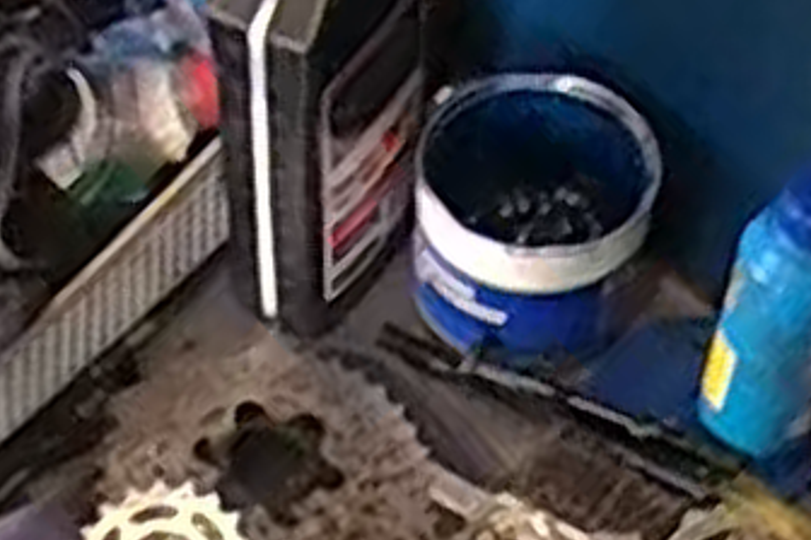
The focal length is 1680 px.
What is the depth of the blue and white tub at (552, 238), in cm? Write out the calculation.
Edges: (539, 71), (541, 370)
Physical span ≈ 13.3 cm
Span in the image = √((541 - 539)² + (370 - 71)²) = 299 px
Depth = focal length × physical span / span in the image = 1680 × 13.3 / 299 = 74.7 cm
